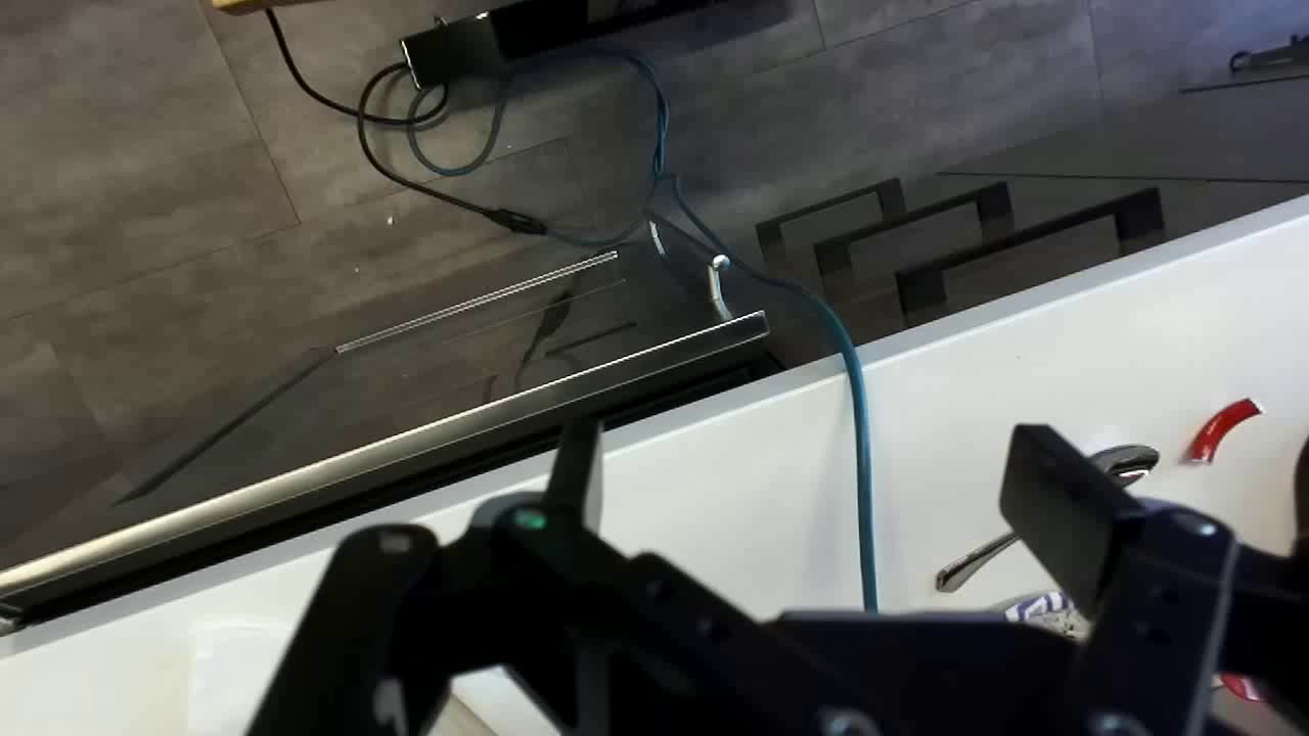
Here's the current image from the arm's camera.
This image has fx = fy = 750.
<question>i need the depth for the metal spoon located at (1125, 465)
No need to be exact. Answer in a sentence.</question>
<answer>The z-distance from the camera to the metal spoon located at (1125, 465) is 51 cm.</answer>
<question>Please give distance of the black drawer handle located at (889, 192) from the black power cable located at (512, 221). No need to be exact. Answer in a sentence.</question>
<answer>In the real scene, the black drawer handle located at (889, 192) and the black power cable located at (512, 221) are separated by 61 cm, point to point.</answer>
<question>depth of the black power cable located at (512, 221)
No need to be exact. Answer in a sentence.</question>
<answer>The distance from the camera to the black power cable located at (512, 221) is 127 cm.</answer>
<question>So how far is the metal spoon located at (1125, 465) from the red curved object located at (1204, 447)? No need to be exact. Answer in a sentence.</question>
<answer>The direct distance between the metal spoon located at (1125, 465) and the red curved object located at (1204, 447) works out to 6 cm.</answer>
